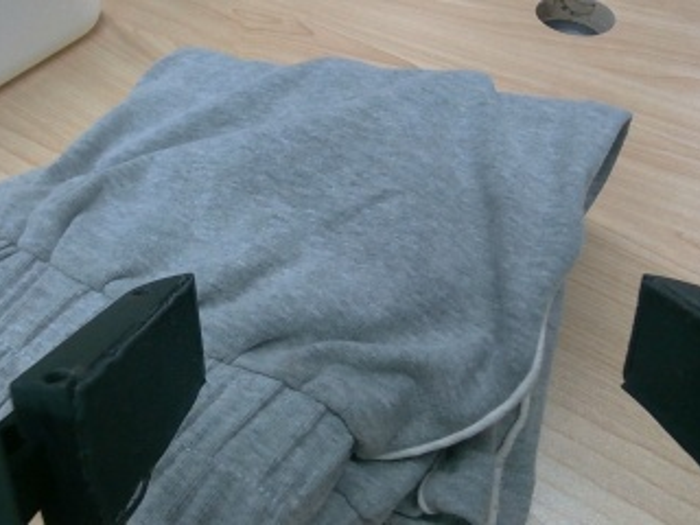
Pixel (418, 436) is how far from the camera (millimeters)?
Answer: Pixel (418, 436) appears at a camera distance of 125 mm.
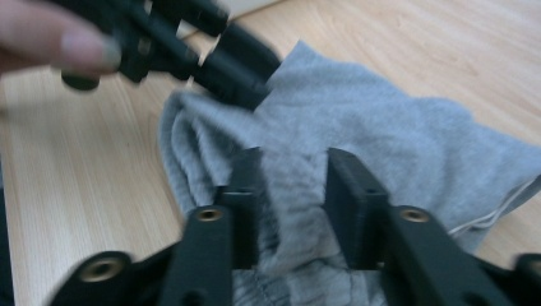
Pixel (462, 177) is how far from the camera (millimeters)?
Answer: Pixel (462, 177) appears at a camera distance of 156 mm.
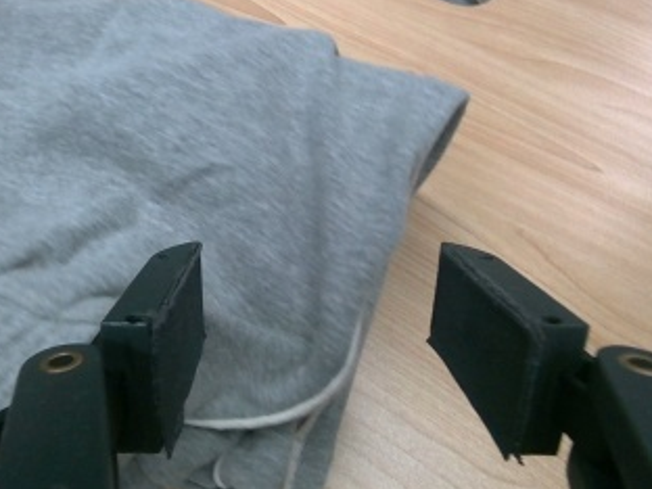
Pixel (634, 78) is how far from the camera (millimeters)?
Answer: Pixel (634, 78) appears at a camera distance of 274 mm.
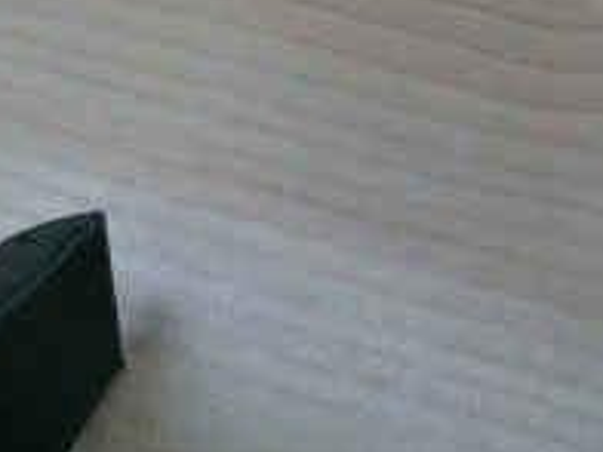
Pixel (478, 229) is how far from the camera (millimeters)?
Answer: Pixel (478, 229) appears at a camera distance of 105 mm.
